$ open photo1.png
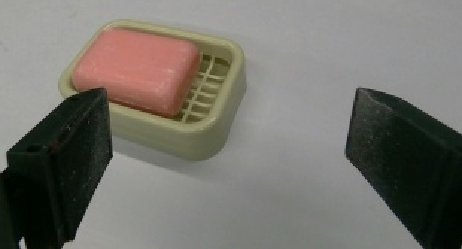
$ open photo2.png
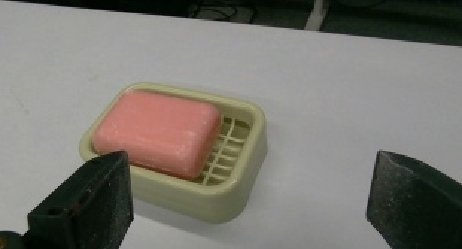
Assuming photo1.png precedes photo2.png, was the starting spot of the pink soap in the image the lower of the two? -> no
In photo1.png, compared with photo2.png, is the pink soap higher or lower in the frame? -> higher
